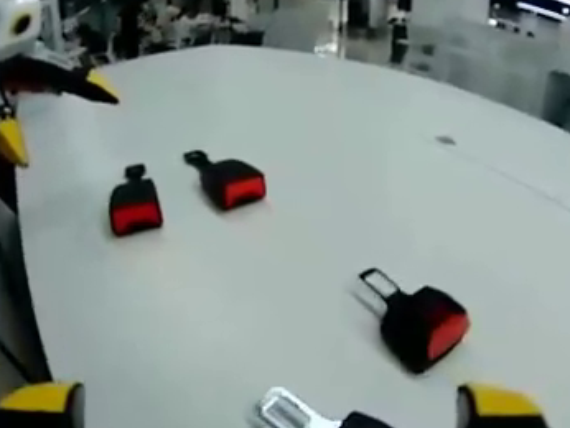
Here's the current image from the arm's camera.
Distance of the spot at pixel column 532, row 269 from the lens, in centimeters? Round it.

28 centimeters

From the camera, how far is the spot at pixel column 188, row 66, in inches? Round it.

43 inches

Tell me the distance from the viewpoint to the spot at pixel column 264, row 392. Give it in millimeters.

182 millimeters

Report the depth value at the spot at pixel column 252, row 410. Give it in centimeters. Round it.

17 centimeters

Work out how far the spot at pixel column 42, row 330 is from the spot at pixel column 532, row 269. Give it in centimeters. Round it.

44 centimeters

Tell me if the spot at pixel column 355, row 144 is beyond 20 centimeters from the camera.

Yes

